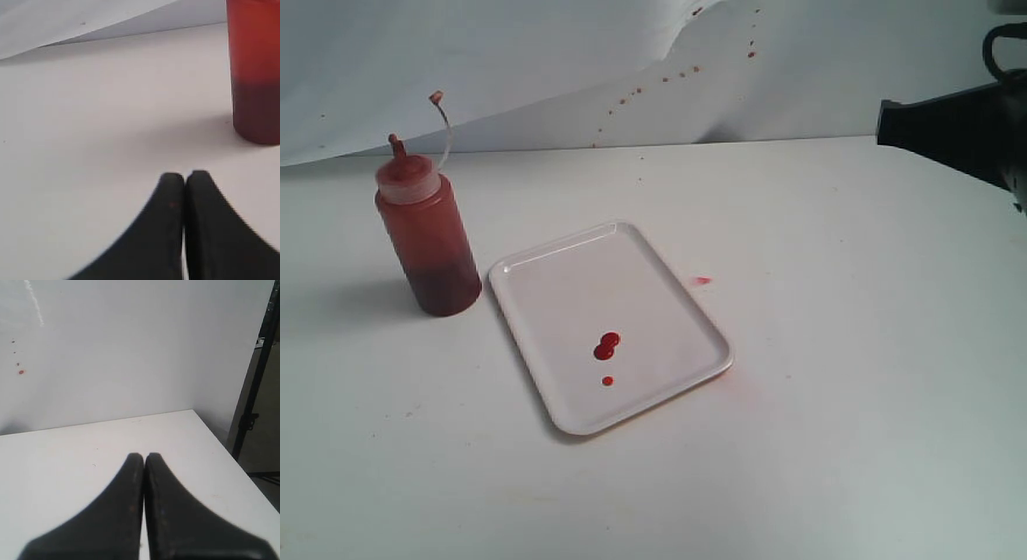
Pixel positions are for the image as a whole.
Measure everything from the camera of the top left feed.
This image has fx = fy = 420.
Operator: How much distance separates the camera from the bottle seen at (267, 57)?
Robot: 35.1 centimeters.
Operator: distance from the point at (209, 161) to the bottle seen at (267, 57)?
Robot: 11.4 centimeters.
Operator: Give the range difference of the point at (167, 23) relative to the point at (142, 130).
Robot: 20.0 centimeters.
